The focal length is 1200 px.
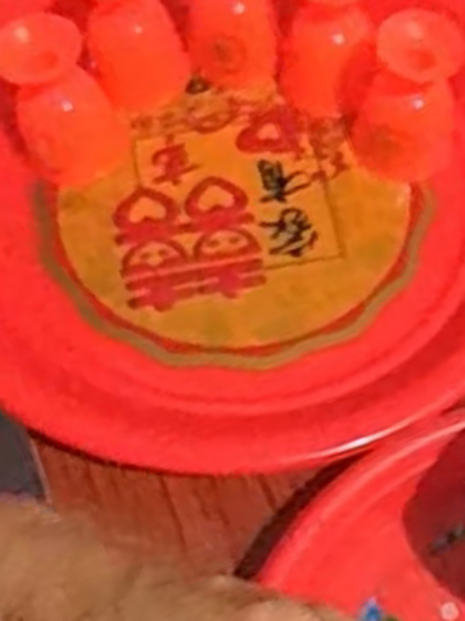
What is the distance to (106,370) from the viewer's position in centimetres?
45.5

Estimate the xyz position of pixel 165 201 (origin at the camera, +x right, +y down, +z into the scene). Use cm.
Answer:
(-2.6, -4.4, 49.9)

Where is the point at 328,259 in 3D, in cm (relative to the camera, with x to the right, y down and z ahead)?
(3.8, -2.0, 48.2)

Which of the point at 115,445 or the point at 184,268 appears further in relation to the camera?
the point at 184,268

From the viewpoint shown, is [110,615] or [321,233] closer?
[110,615]

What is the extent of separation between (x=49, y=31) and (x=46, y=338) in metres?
0.118

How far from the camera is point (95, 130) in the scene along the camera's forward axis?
1.647 ft

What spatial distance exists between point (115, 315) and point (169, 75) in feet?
0.372

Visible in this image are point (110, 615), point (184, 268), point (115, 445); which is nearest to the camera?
point (110, 615)

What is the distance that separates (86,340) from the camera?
0.464 m

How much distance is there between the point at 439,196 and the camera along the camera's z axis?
486 millimetres

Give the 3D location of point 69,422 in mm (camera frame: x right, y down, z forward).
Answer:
(-58, 41, 438)

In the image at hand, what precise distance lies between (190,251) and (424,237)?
9.4 cm

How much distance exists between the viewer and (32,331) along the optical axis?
465mm

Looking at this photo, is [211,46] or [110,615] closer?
[110,615]

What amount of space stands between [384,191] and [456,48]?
6.4cm

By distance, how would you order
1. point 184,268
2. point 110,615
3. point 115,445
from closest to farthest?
point 110,615
point 115,445
point 184,268

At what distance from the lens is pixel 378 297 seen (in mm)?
471

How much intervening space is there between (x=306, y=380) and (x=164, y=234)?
0.088 m

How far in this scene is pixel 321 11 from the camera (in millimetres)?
493

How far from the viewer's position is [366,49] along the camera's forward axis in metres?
0.496

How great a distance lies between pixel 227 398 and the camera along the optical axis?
0.449m
